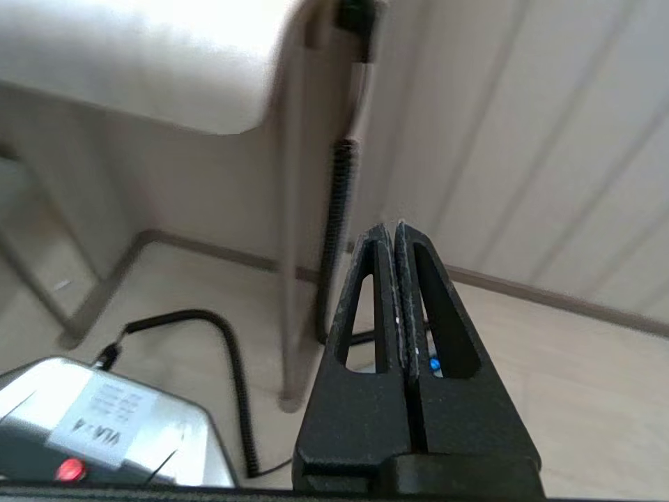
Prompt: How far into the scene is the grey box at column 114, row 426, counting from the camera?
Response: About 24.1 inches

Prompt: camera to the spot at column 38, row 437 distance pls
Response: About 23.8 inches

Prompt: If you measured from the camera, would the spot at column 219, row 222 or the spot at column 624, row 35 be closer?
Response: The spot at column 624, row 35

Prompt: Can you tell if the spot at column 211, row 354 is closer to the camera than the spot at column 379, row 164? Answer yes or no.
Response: No

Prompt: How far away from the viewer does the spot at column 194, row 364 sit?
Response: About 34.0 inches

